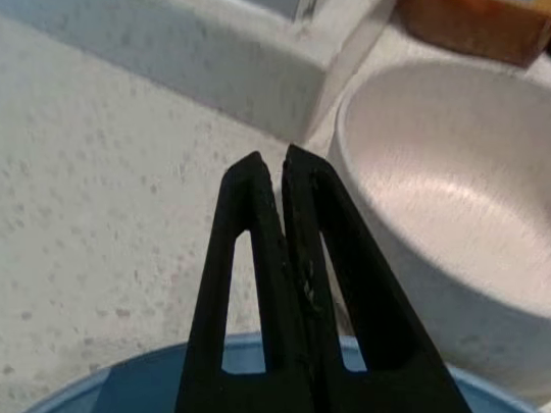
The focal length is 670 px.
Say the depth of the spot at x=146, y=182. Answer in millimeters. Digits only.
Answer:
240
What's the camera depth reading for the off-white bowl at x=522, y=222 in millimeters? Digits only.
Answer:
269
How far does the camera sit from the spot at x=408, y=85 in millimeters? Digits only.
Answer:
246
Which of the spot at x=273, y=7 and the spot at x=6, y=364 is at the front, depth-wise?
Answer:
spot at x=6, y=364
Depth to the spot at x=324, y=17, please. Answer in millimeters. Digits only.
Answer:
265
From the camera, how far is the spot at x=32, y=59 in millimeters? Digits only.
Answer:
277
Estimate the real-world distance between the off-white bowl at x=522, y=222 and the spot at x=32, y=59. Answer in millimeters. Digits only.
Answer:
214
